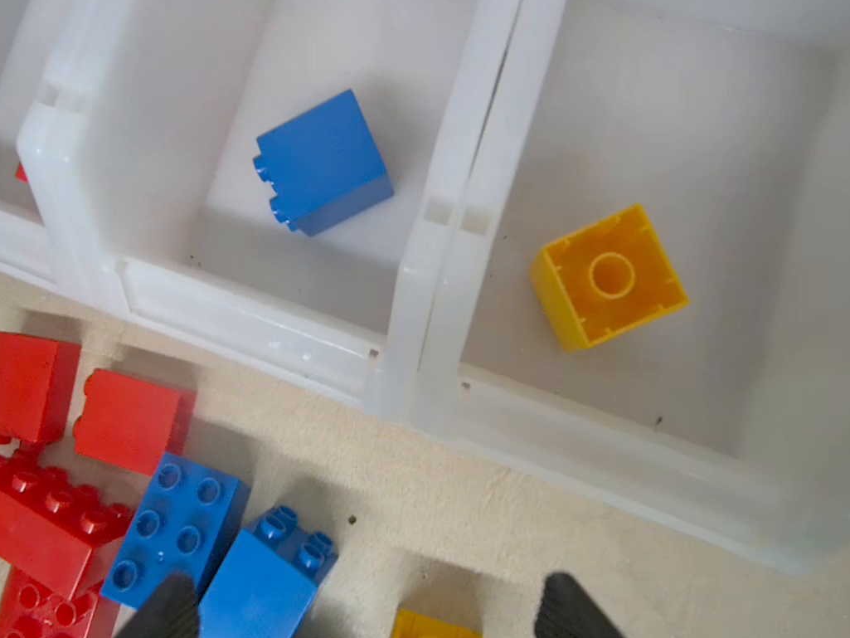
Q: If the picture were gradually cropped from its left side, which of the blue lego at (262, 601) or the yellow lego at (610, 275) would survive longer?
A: The yellow lego
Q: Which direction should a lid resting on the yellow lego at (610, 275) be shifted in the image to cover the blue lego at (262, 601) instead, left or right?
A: Left
